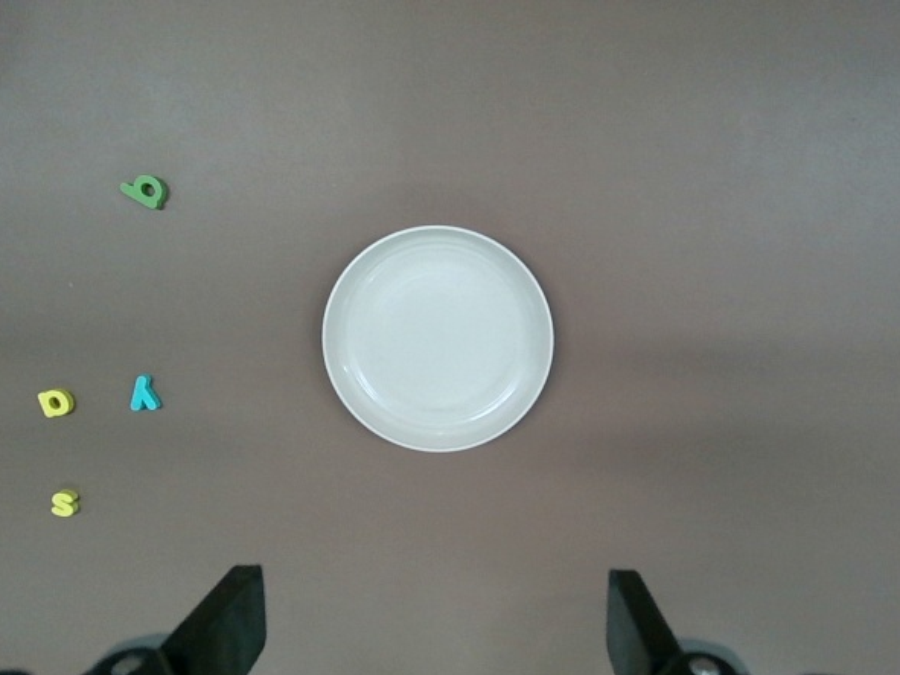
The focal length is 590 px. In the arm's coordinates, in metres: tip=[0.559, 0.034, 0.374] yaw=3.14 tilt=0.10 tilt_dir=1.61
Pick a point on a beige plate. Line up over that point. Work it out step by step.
Beige plate: at (437, 340)
Spot straight below the gripper: (462, 344)
Error right in the picture ≈ -0.022 m
Error up in the picture ≈ 0.004 m
Picture right, in the arm's axes = (cos(yaw), sin(yaw)) = (cos(3.14), sin(3.14)) = (-1.000, 0.002)
Picture up, in the arm's axes = (-sin(yaw), cos(yaw)) = (-0.002, -1.000)
Move = error right × picture right + error up × picture up = -0.022 × (-1.000, 0.002) + 0.004 × (-0.002, -1.000) = (0.022, -0.004) m
New position = tip + move = (0.559, 0.034) + (0.022, -0.004) = (0.581, 0.030) m
Distance to move = √(0.022² + (-0.004)²) = 0.022 m
Lined up already (within 0.02 m)? 0.022 ≥ 0.02, so no
